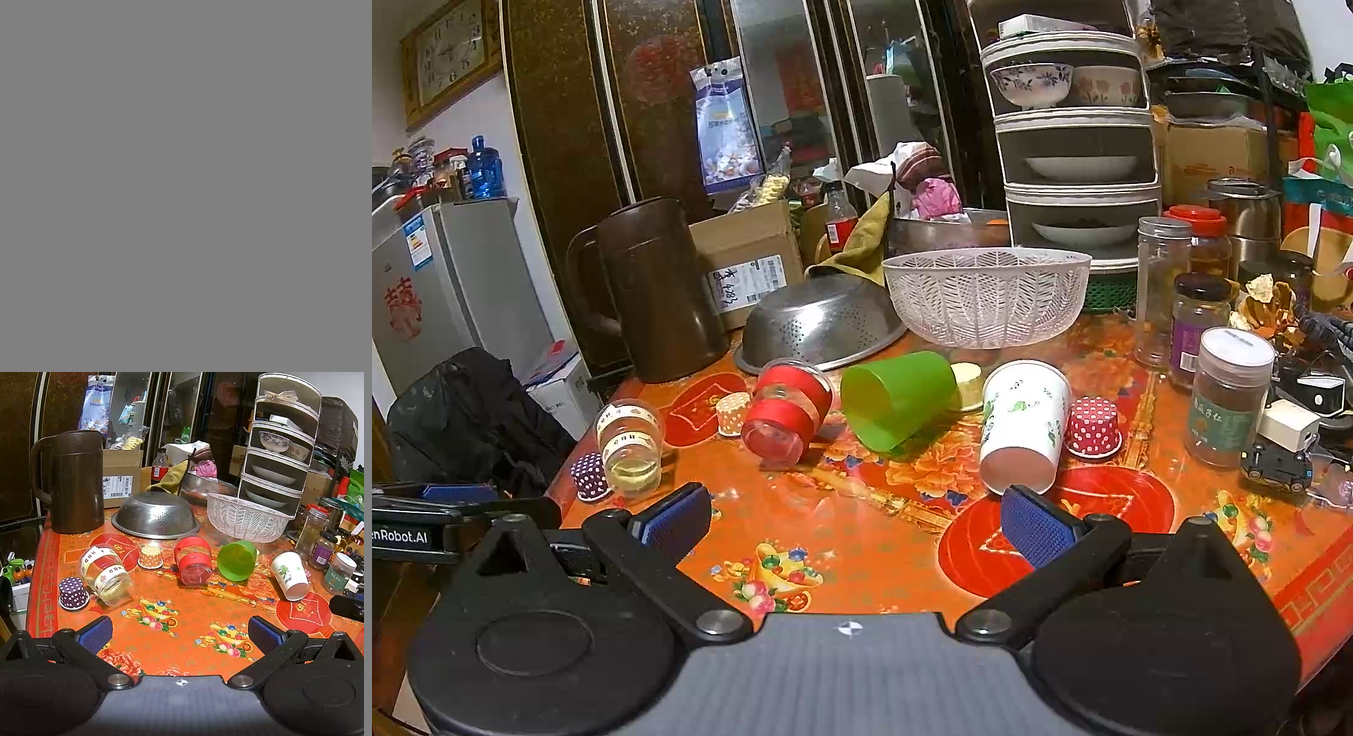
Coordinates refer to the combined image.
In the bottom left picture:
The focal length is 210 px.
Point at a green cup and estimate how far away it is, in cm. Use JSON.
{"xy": [236, 560], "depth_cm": 37.7}
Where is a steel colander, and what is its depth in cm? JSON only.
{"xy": [156, 514], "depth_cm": 50.0}
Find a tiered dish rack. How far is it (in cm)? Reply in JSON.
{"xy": [278, 443], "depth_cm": 49.6}
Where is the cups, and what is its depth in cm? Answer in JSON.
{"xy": [73, 594], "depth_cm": 27.0}
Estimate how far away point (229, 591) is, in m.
0.372
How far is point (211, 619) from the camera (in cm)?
31.0
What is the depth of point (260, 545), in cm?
56.1
